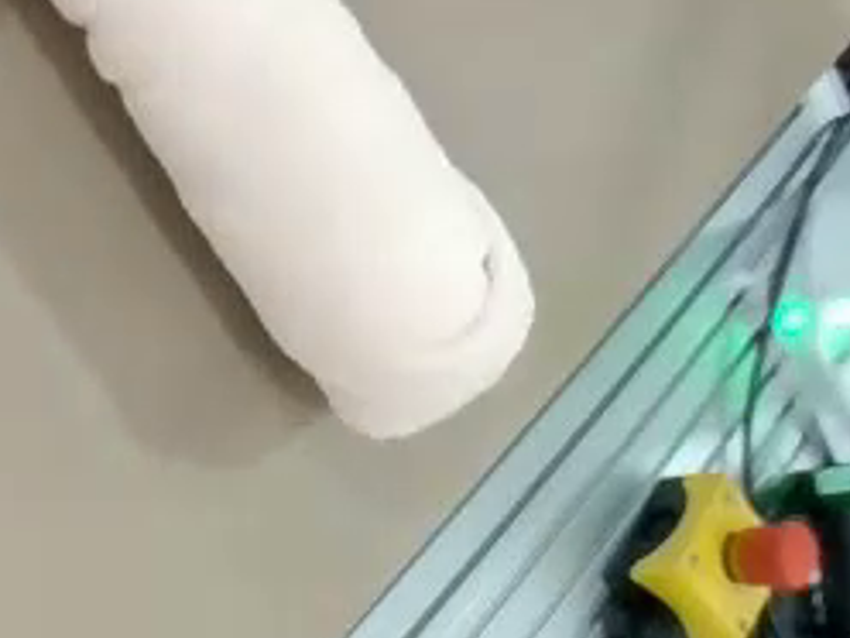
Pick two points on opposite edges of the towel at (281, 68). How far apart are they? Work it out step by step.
Actual size ≈ 6.7 cm
Opposite edges: (152, 150), (355, 22)
Size in pixels = √((355 - 152)² + (150 - 22)²) = 240 px
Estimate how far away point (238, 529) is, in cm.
38.4
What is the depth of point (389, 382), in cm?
35.2
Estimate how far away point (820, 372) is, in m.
0.820
